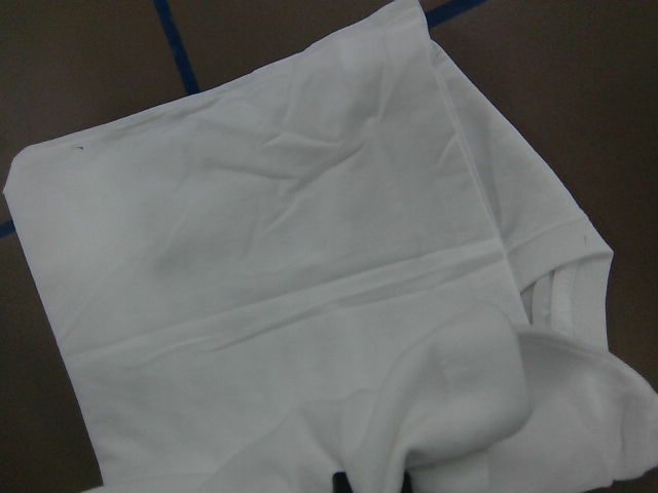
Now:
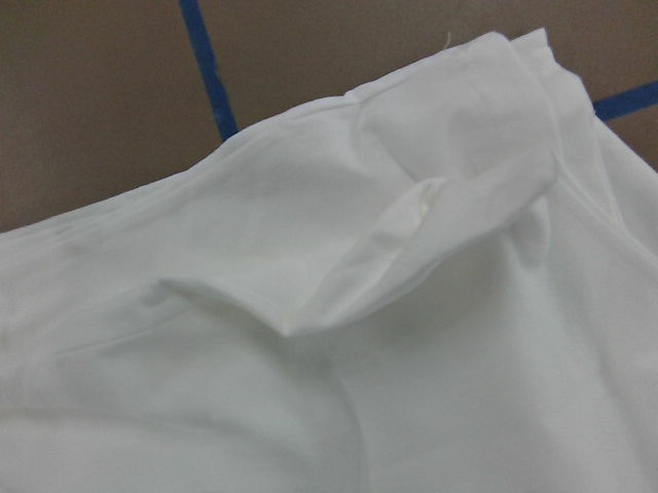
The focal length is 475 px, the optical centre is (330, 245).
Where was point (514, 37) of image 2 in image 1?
out of view
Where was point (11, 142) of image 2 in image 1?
[36, 97]
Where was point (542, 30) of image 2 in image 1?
out of view
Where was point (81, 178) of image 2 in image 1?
[86, 117]
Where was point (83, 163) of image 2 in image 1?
[87, 107]
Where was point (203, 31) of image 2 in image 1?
out of view
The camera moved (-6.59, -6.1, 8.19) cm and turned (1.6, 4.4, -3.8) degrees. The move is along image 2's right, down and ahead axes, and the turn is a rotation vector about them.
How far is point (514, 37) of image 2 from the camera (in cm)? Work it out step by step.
Match in image 1: out of view, so can't triangulate
Depth by eye ≈ 21.7 cm
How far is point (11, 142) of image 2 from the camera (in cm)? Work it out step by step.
Match in image 1: (36, 97)
Lens distortion: small
Without the rotation = (36, 97) rotated by (-1.6, -4.4, 3.8) degrees = (-3, 83)
Disparity in y = 83 - 142 = -59 px
Pixels from centre = 83 - 245 = -162 px
Depth = (focal length * move down - pixels from centre * move ahead) / disparity = (475 * (-6.1) - (-162) * 8.19) / (-59) = (-2897.5 - (-1326.78)) / (-59) = -1570.72 / (-59) = 26.6 cm
